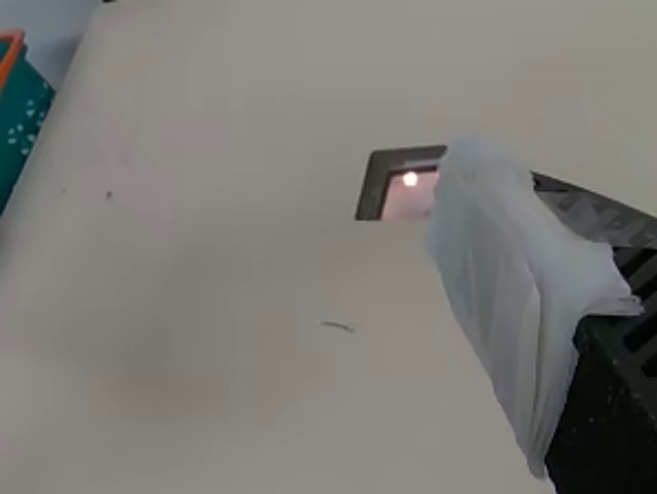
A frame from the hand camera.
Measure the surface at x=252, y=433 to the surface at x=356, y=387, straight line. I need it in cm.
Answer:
6.9
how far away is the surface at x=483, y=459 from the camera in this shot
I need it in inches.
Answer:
17.1
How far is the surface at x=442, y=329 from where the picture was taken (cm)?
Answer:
47.9
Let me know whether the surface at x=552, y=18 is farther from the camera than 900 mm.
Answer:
No
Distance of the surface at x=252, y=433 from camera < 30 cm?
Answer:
No
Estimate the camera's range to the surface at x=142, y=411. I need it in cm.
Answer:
55.5
